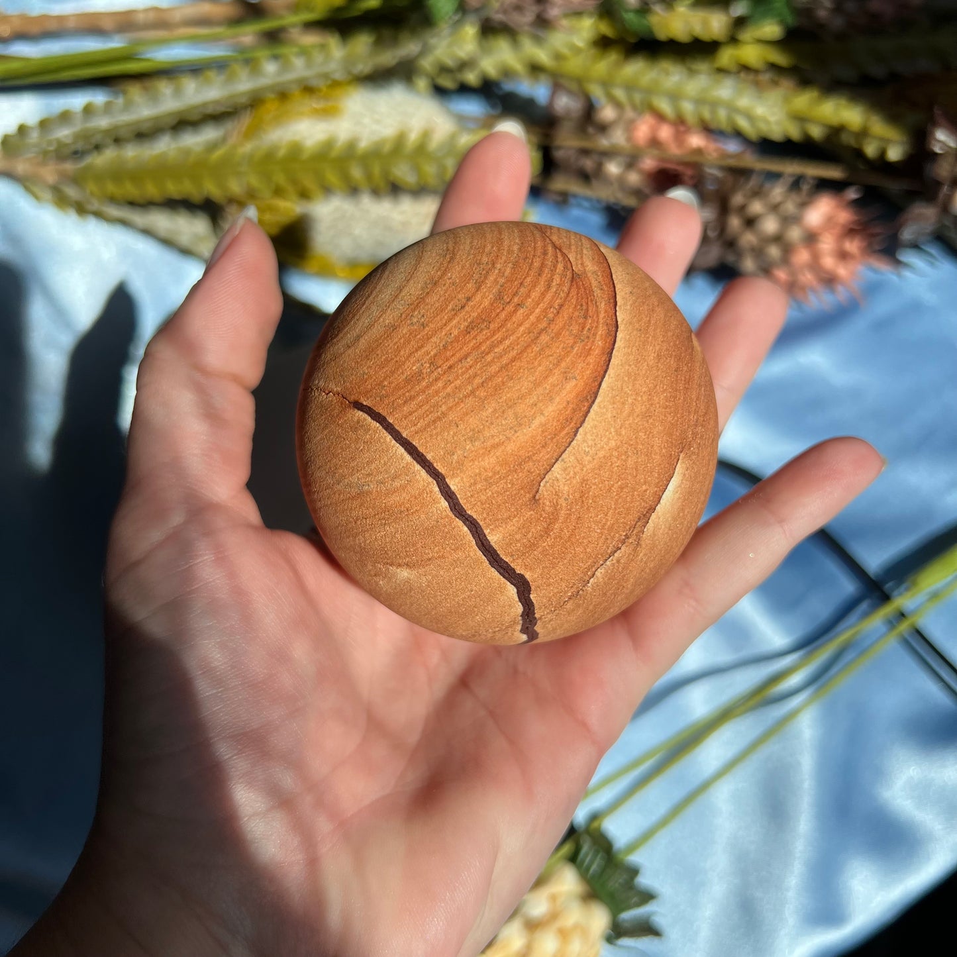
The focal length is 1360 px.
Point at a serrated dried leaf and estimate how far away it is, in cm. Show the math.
Location: (275, 167)
Opposite edges: (73, 179), (481, 136)
Apparent span = sqrt((481 - 73)**2 + (179 - 136)**2) = 410 px
Physical span ~ 9.2 cm
Distance from the camera = focal length * physical span / apparent span = 1360 * 9.2 / 410 = 30.5 cm
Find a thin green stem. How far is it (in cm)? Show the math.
Location: (734, 709)
Opposite edges: (593, 821), (912, 589)
Apparent span = sqrt((912 - 593)**2 + (821 - 589)**2) = 394 px
Physical span ~ 9.6 cm
Distance from the camera = focal length * physical span / apparent span = 1360 * 9.6 / 394 = 33.1 cm
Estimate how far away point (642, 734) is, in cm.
34.4
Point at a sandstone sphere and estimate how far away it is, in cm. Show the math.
Location: (506, 432)
Opposite edges: (403, 613), (612, 251)
Apparent span = sqrt((612 - 403)**2 + (613 - 251)**2) = 418 px
Physical span ~ 7.5 cm
Distance from the camera = focal length * physical span / apparent span = 1360 * 7.5 / 418 = 24.4 cm
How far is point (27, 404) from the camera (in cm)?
33.4
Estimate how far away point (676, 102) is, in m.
0.32
